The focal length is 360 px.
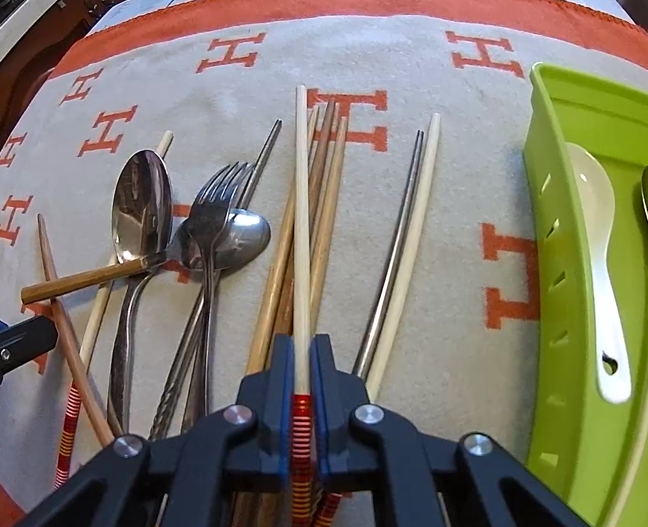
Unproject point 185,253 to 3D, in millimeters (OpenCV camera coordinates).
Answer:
(-61, -4, 149)

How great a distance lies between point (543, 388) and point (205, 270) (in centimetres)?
14.4

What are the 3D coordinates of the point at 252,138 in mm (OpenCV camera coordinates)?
(-38, -67, 179)

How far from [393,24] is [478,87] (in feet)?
0.269

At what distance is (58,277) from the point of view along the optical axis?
0.170 metres

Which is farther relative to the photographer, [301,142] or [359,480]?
[301,142]

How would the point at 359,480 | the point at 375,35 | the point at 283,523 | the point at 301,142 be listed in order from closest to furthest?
the point at 359,480 → the point at 283,523 → the point at 301,142 → the point at 375,35

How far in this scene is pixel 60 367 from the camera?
0.148m

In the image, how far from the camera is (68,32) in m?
0.361

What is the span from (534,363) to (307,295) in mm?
95

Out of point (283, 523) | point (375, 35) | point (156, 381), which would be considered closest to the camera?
point (283, 523)

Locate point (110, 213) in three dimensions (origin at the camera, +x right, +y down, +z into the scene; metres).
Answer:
(-0.124, -0.029, 0.179)

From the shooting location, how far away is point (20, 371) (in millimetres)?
151

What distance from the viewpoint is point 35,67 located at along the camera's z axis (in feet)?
1.070

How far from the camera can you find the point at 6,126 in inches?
12.21

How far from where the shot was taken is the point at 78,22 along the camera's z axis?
37.1cm

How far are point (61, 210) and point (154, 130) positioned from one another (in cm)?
8.5

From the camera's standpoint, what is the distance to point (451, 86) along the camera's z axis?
172 mm

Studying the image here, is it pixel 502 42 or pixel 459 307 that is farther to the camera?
pixel 502 42

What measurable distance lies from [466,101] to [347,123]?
6.7 centimetres

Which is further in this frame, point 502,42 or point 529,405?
point 502,42

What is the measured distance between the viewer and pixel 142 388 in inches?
5.43
